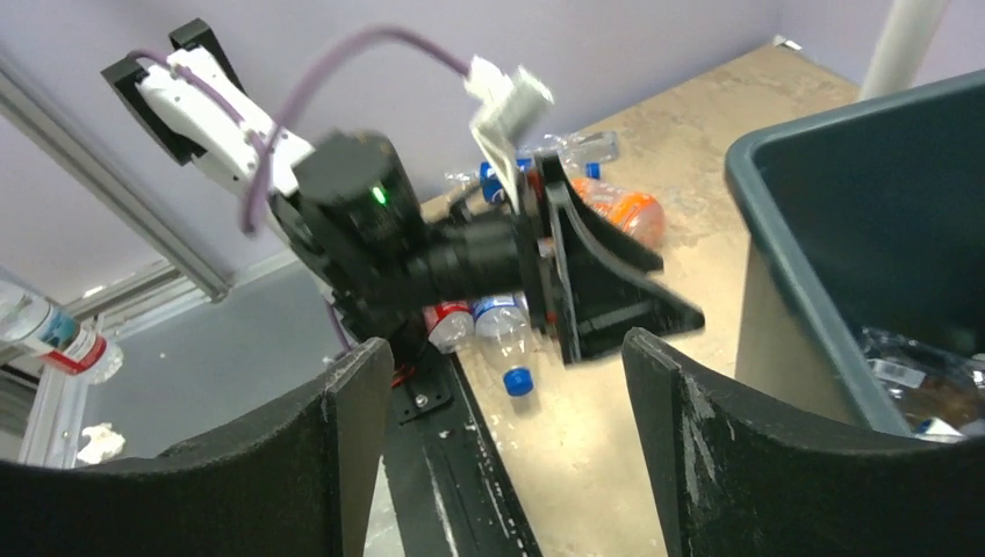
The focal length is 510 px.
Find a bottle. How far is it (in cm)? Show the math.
Location: (504, 335)
Opposite edges: (481, 353), (532, 338)
Span in pixels = sqrt((532 - 481)^2 + (353 - 338)^2) = 53 px
True span: about 6.5 cm
Depth = focal length * true span / span in pixels = 510 * 6.5 / 53 = 62.5 cm
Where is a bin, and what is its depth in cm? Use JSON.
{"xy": [856, 180], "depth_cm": 32.7}
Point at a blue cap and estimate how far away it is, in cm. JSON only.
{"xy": [518, 380], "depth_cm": 56.6}
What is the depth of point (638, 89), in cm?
83.1
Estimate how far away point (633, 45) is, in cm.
78.0
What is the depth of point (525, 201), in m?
0.293
